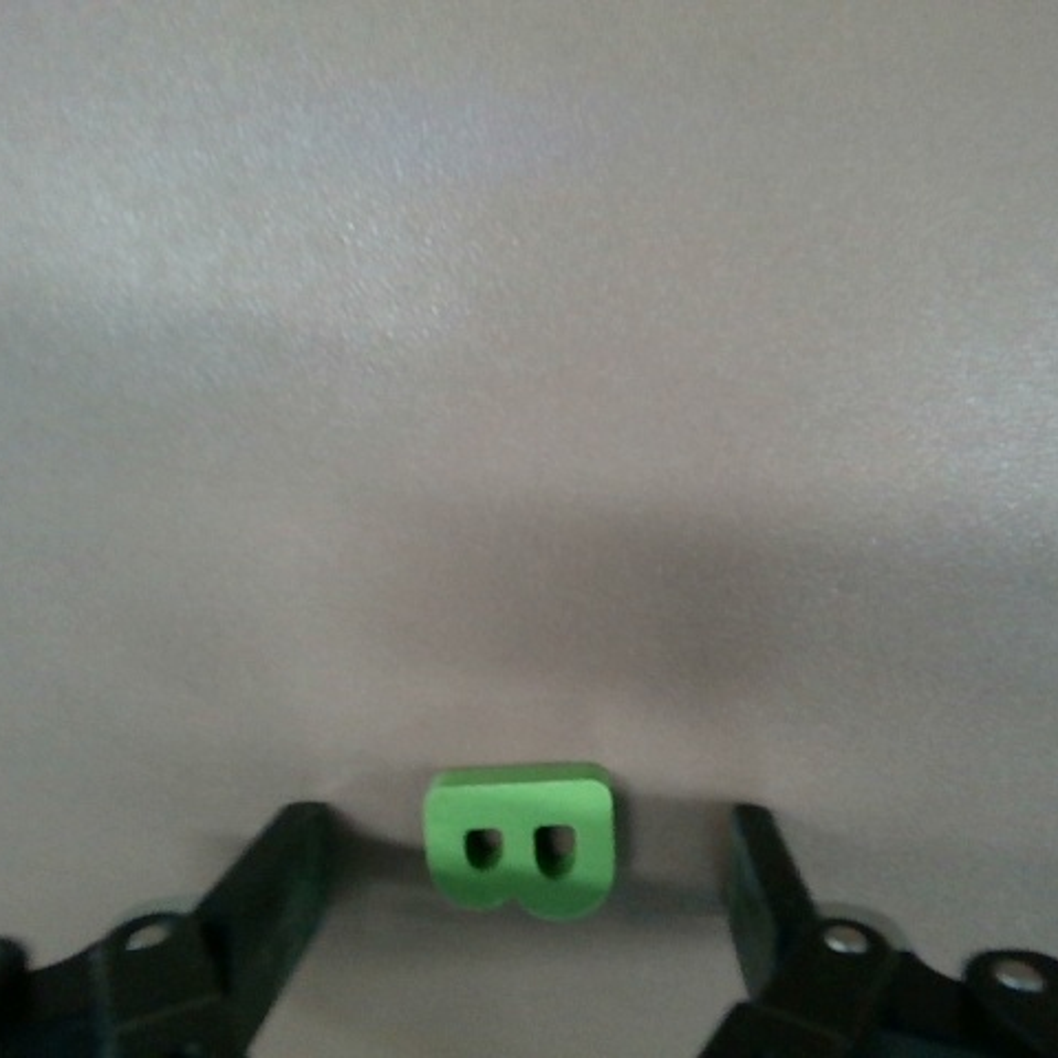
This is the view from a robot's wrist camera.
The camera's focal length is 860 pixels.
What width must the gripper clear to close on the small green letter located at <521, 832>? Answer in a sentence.
Width-wise, the small green letter located at <521, 832> comes in at 30 mm.

What's the depth of the small green letter located at <521, 832> in this frame? Answer in a sentence.
The distance between the lens and the small green letter located at <521, 832> is 139 mm.

